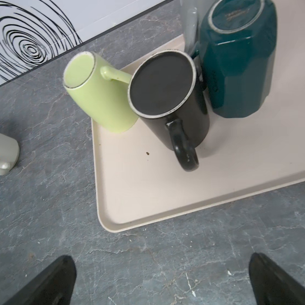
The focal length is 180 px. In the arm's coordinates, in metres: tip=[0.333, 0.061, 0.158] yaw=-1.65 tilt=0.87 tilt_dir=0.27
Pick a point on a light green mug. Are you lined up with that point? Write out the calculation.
Light green mug: at (98, 95)
Where the gripper would land, going straight down: (208, 243)
Error right in the image ≈ -0.119 m
Error up in the image ≈ 0.173 m
Image right, in the arm's axes = (cos(yaw), sin(yaw)) = (cos(-1.65), sin(-1.65)) = (-0.079, -0.997)
Image up, in the arm's axes = (-sin(yaw), cos(yaw)) = (0.997, -0.079)
Move = error right × image right + error up × image up = -0.119 × (-0.079, -0.997) + 0.173 × (0.997, -0.079) = (0.182, 0.105) m
Goal = tip + move = (0.333, 0.061) + (0.182, 0.105) = (0.515, 0.166) m
Length of the move = √(0.182² + 0.105²) = 0.210 m
Lined up (within 0.02 m)? 0.210 ≥ 0.02, so no
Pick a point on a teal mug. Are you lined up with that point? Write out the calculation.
Teal mug: at (240, 67)
Where the gripper would land, going straight down: (208, 243)
Error right in the image ≈ 0.056 m
Error up in the image ≈ 0.153 m
Image right, in the arm's axes = (cos(yaw), sin(yaw)) = (cos(-1.65), sin(-1.65)) = (-0.079, -0.997)
Image up, in the arm's axes = (-sin(yaw), cos(yaw)) = (0.997, -0.079)
Move = error right × image right + error up × image up = 0.056 × (-0.079, -0.997) + 0.153 × (0.997, -0.079) = (0.148, -0.068) m
Goal = tip + move = (0.333, 0.061) + (0.148, -0.068) = (0.481, -0.007) m
Length of the move = √(0.148² + (-0.068)²) = 0.163 m
Lined up (within 0.02 m)? 0.163 ≥ 0.02, so no
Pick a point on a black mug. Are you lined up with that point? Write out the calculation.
Black mug: at (168, 92)
Where the gripper would land, going straight down: (208, 243)
Error right in the image ≈ -0.014 m
Error up in the image ≈ 0.139 m
Image right, in the arm's axes = (cos(yaw), sin(yaw)) = (cos(-1.65), sin(-1.65)) = (-0.079, -0.997)
Image up, in the arm's axes = (-sin(yaw), cos(yaw)) = (0.997, -0.079)
Move = error right × image right + error up × image up = -0.014 × (-0.079, -0.997) + 0.139 × (0.997, -0.079) = (0.140, 0.003) m
Goal = tip + move = (0.333, 0.061) + (0.140, 0.003) = (0.473, 0.064) m
Length of the move = √(0.140² + 0.003²) = 0.140 m
Lined up (within 0.02 m)? 0.140 ≥ 0.02, so no
